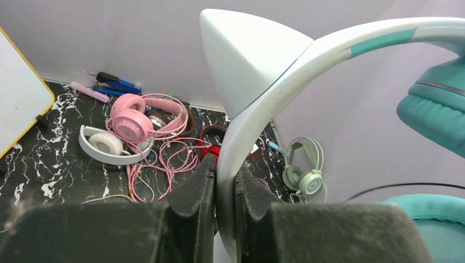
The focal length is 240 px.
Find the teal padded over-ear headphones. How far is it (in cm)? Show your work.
Pixel: (307, 184)
Opposite edges: (301, 194), (304, 137)
Size in the image = √((304 − 301)² + (194 − 137)²) = 57 px
Real size ≈ 22.5 cm
Distance from the camera = focal length × real size ÷ size in the image = 240 × 22.5 ÷ 57 = 94.7 cm
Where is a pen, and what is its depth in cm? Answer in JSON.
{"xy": [101, 97], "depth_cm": 75.7}
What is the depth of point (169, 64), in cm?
80.7
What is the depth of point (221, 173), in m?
0.110
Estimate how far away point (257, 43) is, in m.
0.100
